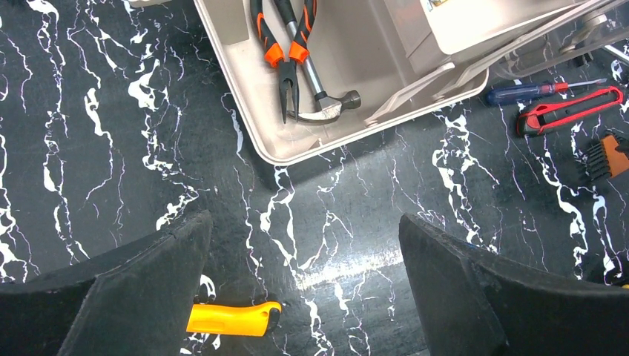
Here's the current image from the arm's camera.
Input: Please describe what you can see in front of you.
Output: A pale open toolbox holding a hammer and orange-and-black pliers sits on a dark surface with white veins. To its right are a screwdriver, a red-and-black utility knife and something with an orange-brown comb-like edge. A yellow object lies near my dark gripper fingers at the bottom.
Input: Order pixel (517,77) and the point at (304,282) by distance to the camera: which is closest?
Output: pixel (517,77)
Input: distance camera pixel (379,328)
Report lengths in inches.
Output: 13.9
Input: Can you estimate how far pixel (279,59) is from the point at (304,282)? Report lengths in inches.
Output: 9.5
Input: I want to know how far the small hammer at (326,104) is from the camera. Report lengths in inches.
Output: 13.7
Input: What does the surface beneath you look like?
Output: It is a dark, marble-patterned surface with white veins.
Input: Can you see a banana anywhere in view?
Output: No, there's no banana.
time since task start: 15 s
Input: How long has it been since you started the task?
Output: 15 seconds
